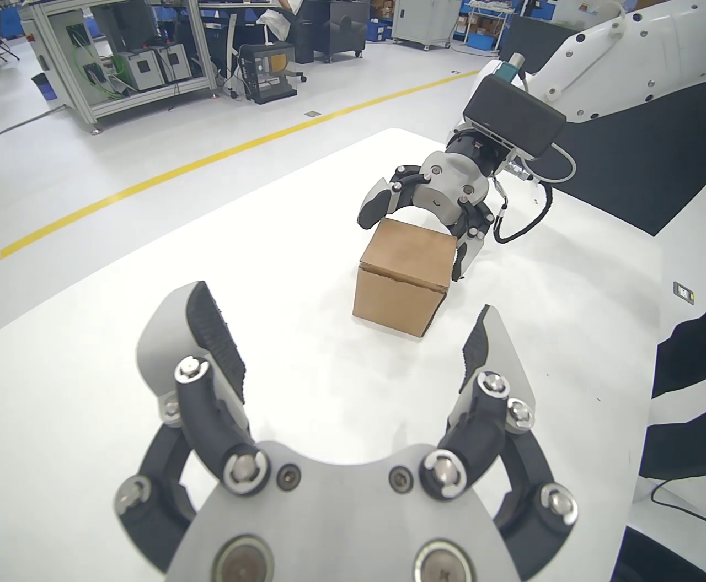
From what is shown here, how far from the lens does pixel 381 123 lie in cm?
227.9

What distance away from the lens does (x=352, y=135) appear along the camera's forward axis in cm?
209.1

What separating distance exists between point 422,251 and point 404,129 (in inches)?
96.63

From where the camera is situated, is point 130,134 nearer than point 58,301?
No

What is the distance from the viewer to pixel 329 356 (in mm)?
276

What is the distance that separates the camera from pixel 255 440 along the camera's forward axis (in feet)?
0.736

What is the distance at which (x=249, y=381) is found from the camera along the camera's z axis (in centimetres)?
25.7

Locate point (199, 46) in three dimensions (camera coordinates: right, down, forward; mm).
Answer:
(-1285, -2209, 2171)

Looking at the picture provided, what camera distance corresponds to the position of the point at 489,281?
0.346 meters

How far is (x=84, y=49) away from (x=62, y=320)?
2.830 meters

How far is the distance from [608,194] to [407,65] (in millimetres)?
4119

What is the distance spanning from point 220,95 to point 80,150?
4.581 feet

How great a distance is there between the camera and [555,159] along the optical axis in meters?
0.862

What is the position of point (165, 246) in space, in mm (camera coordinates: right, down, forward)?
(-251, -69, 364)

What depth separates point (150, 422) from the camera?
0.229 m

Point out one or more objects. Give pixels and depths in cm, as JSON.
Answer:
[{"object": "black cabinet", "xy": [270, 72], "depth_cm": 238.0}]

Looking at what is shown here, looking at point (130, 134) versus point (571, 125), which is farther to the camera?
point (130, 134)

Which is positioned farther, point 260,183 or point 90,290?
point 260,183
